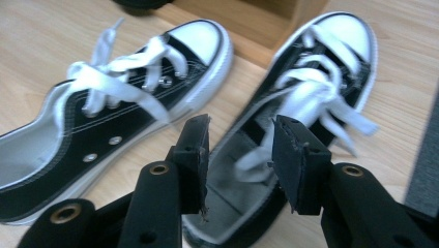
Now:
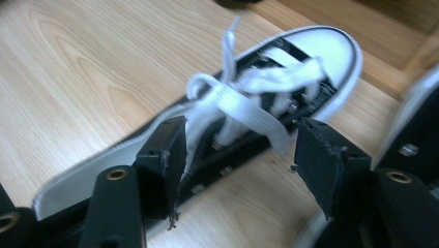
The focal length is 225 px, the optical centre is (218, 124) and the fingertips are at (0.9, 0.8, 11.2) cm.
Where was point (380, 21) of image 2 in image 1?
[258, 13]
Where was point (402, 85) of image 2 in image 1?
[270, 59]
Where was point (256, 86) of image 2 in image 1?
[121, 66]
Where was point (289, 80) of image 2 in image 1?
[147, 58]
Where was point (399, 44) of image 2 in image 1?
[271, 30]
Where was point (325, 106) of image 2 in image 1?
[200, 80]
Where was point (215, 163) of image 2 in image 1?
[96, 131]
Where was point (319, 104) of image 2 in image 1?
[193, 79]
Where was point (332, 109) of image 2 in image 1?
[207, 81]
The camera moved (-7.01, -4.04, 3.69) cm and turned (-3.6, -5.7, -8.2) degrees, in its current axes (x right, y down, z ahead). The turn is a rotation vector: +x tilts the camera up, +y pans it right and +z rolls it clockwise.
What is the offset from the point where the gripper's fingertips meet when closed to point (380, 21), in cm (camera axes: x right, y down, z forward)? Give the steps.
In image 1: (258, 13)
Lens distortion: small
Without the rotation = (258, 13) rotated by (3.6, 5.7, 8.2) degrees = (301, 1)
Shift in x = 301 - 380 = -79 px
Pixels from centre = 301 - 218 = 83 px
Depth = (focal length * move right - pixels from centre * move ahead) / shift = (225 * (-7.01) - 83 * 3.69) / (-79) = (-1577.25 - 306.27) / (-79) = -1883.52 / (-79) = 23.8 cm
Right of the camera ~ 17.3 cm
Down from the camera ~ -11.1 cm
Offset = (right, down, depth) - fingertips = (17.3, -11.1, 23.8) - (0.9, 0.8, 11.2) = (16.4, -11.9, 12.6) cm
Between the fingers? no
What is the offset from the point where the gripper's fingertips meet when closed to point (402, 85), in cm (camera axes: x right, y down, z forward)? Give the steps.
In image 1: (270, 59)
Lens distortion: small
Without the rotation = (270, 59) rotated by (3.6, 5.7, 8.2) degrees = (306, 51)
Shift in x = 306 - 402 = -96 px
Pixels from centre = 306 - 218 = 88 px
Depth = (focal length * move right - pixels from centre * move ahead) / shift = (225 * (-7.01) - 88 * 3.69) / (-96) = (-1577.25 - 324.72) / (-96) = -1901.97 / (-96) = 19.8 cm
Right of the camera = (x - centre x) * depth / focal length = (402 - 218) * 19.8 / 225 = 16.2 cm
Down from the camera = (y - centre y) * depth / focal length = (85 - 124) * 19.8 / 225 = -3.4 cm
Offset = (right, down, depth) - fingertips = (16.2, -3.4, 19.8) - (0.9, 0.8, 11.2) = (15.3, -4.2, 8.6) cm
Between the fingers? no
